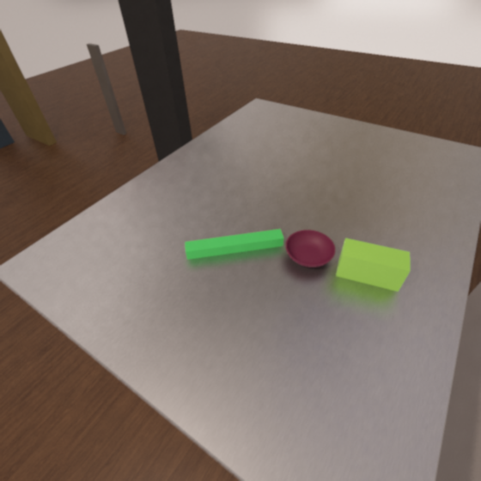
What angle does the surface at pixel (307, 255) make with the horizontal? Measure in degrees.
approx. 0°
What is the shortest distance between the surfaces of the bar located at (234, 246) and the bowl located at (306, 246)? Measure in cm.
approx. 0.9 centimetres
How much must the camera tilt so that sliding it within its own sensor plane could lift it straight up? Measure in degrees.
approx. 46°
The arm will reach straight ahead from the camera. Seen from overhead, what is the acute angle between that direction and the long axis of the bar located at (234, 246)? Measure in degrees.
approx. 83°
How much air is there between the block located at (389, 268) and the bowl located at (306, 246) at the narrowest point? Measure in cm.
approx. 1.2 centimetres
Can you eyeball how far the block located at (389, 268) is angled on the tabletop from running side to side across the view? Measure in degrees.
approx. 20°
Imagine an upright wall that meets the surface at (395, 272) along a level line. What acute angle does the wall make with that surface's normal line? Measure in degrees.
approx. 89°
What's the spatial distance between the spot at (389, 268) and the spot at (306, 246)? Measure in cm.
approx. 17.6 centimetres
